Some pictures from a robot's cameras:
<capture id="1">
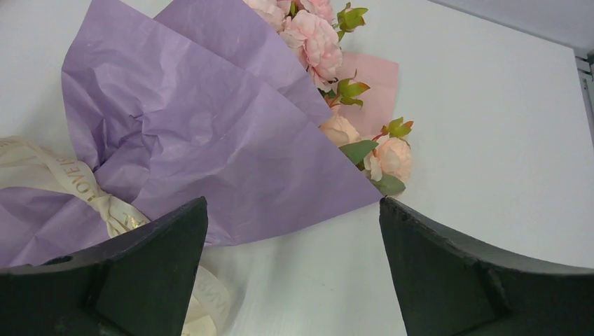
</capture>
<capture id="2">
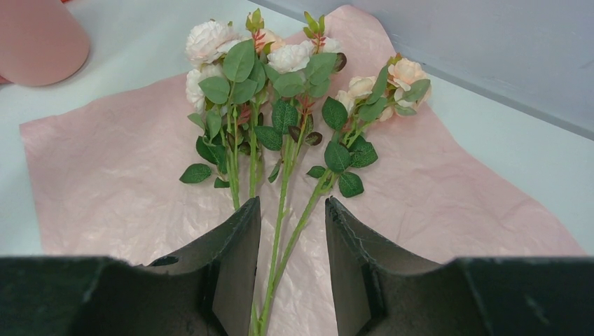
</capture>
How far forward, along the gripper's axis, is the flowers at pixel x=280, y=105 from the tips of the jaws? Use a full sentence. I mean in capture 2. Looking down the gripper's axis, the fingertips are behind the flowers at pixel x=280, y=105 by 0.223 meters.
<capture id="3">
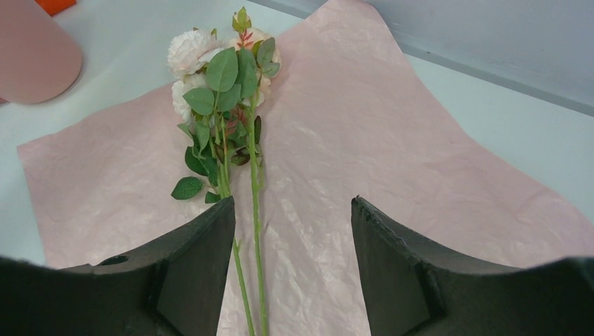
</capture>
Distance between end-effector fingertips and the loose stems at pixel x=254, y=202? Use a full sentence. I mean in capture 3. The gap between the jaw tips and the loose stems at pixel x=254, y=202 is about 0.215 meters.
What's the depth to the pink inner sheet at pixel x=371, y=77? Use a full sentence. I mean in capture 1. The range from the camera to the pink inner sheet at pixel x=371, y=77 is 0.402 meters.
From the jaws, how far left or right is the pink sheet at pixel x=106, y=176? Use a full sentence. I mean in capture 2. The side offset from the fingertips to the pink sheet at pixel x=106, y=176 works out to 0.237 meters left.
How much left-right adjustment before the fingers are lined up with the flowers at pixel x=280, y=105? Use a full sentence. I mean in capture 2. To line the gripper up with the flowers at pixel x=280, y=105, it needs to move 0.017 meters left.
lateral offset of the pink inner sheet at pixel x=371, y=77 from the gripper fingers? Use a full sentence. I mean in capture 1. In the left-right direction, the pink inner sheet at pixel x=371, y=77 is displaced from the claw by 0.103 meters right.
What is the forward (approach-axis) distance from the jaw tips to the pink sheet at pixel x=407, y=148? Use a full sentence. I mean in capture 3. Along where the gripper points, the separation between its tips and the pink sheet at pixel x=407, y=148 is 0.193 meters.
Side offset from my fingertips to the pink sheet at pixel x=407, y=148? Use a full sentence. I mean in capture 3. The off-center distance of the pink sheet at pixel x=407, y=148 from the gripper centerline is 0.150 meters right.
